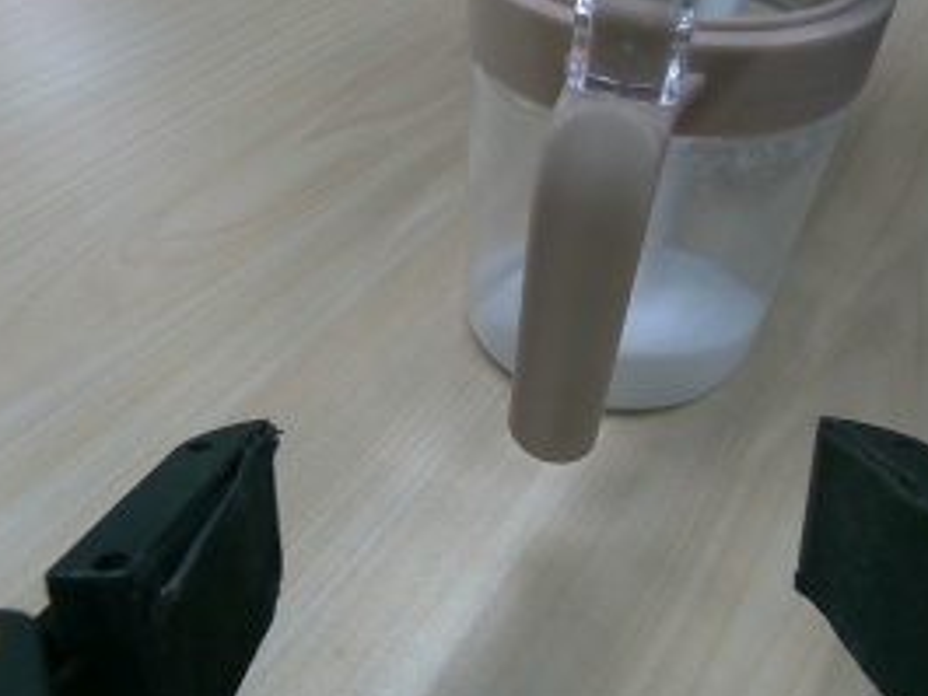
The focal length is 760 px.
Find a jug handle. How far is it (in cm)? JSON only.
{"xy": [611, 138], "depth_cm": 11.1}
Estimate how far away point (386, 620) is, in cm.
15.5
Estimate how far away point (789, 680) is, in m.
0.149
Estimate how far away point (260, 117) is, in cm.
28.2
